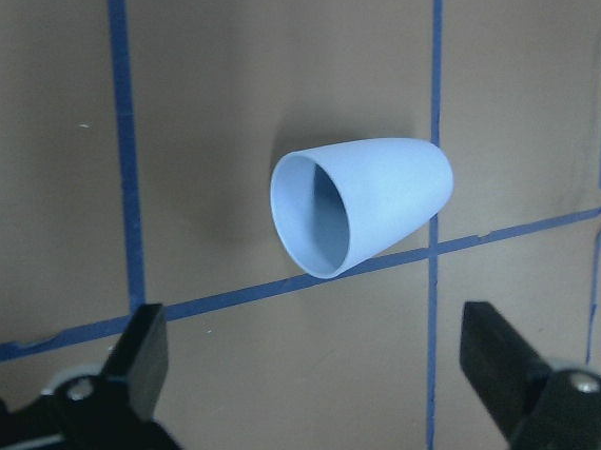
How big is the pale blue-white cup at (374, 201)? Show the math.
Physical size ≈ 12.2 cm
Opposite edges: (274, 222), (452, 186)
Size in pixels = sqrt((452 - 274)^2 + (222 - 186)^2) = 182 px
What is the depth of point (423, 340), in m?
0.414
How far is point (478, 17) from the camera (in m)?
0.405
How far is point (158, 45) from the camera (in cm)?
28.5
